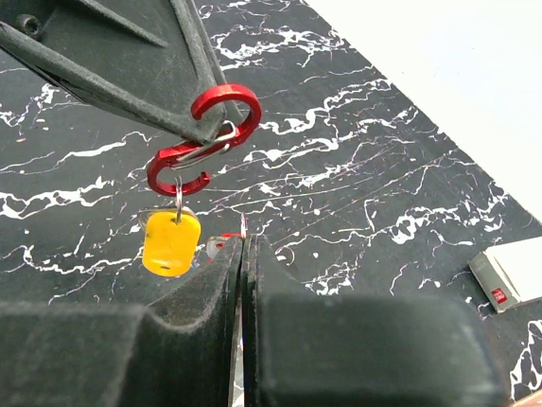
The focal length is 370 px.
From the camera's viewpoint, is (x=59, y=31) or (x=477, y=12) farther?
(x=477, y=12)

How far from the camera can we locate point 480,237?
16.34 inches

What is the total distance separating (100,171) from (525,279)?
0.404m

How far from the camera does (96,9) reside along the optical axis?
0.387 feet

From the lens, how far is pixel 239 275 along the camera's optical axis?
0.382 ft

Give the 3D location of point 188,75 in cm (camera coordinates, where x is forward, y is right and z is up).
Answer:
(11.7, -2.6, 4.1)

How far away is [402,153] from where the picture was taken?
46.0 cm

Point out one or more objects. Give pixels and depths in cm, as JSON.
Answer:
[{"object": "red S-shaped clip", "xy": [231, 90], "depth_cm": 10.3}, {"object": "yellow-headed key", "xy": [171, 243], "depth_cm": 14.8}]

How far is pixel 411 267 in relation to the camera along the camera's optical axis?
1.203ft

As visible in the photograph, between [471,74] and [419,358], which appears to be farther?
[471,74]

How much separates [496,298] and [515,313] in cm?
3.3

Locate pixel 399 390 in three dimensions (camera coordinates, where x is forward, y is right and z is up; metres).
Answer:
(0.029, 0.010, -0.015)

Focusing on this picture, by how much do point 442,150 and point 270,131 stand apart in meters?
0.233

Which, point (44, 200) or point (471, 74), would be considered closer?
point (44, 200)

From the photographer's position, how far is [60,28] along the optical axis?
0.405 ft

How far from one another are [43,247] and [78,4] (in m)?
0.225

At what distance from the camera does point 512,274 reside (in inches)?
13.62

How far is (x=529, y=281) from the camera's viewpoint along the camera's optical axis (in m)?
0.347
